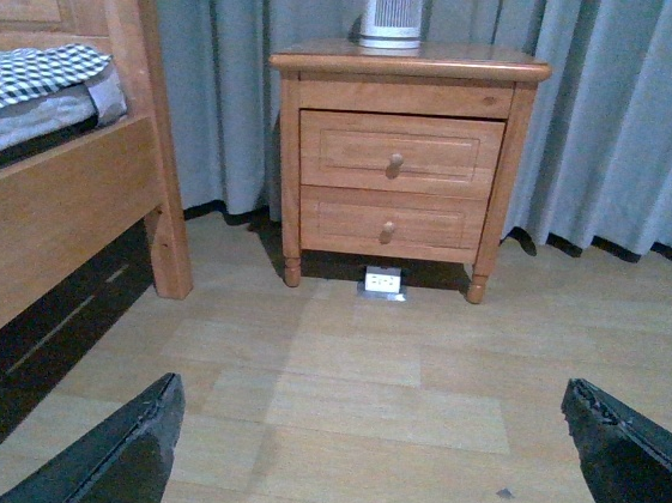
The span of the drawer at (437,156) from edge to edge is 135 mm.
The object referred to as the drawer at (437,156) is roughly 361 mm long.
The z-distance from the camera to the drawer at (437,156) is 882 mm.
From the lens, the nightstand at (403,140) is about 879 mm away.
